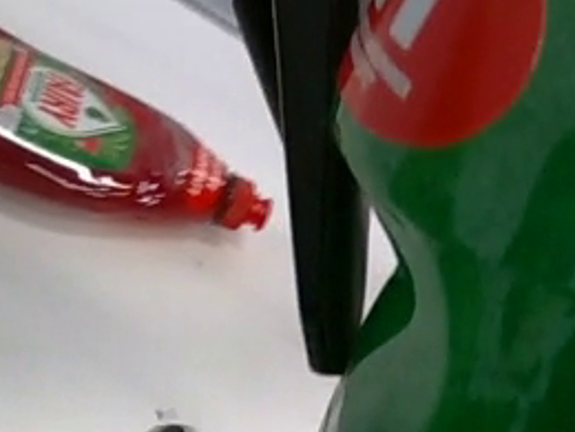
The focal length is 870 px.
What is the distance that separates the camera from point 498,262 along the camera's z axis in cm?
7.1

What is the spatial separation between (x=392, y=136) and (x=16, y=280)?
1.229 feet

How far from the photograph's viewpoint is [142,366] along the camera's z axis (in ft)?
1.38

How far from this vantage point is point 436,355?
0.08 meters

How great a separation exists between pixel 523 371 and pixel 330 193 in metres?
0.03

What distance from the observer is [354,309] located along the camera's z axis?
0.307 ft

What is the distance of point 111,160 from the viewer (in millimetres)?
452

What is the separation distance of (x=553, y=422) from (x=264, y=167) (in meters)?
0.51

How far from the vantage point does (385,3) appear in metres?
0.08

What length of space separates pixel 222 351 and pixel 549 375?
388 millimetres

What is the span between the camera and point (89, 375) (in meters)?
0.40

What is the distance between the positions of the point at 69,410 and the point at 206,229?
15.6cm

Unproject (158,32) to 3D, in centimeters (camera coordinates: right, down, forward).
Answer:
(-8.5, -12.2, 62.9)

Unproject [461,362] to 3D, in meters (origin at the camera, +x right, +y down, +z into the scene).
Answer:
(0.016, 0.013, 0.076)

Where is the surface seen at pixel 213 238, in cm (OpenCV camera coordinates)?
(-4.1, 1.4, 50.9)

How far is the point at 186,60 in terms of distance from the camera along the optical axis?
2.043 feet

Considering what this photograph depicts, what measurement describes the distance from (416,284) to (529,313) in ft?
0.04

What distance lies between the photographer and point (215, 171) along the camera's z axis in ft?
1.60
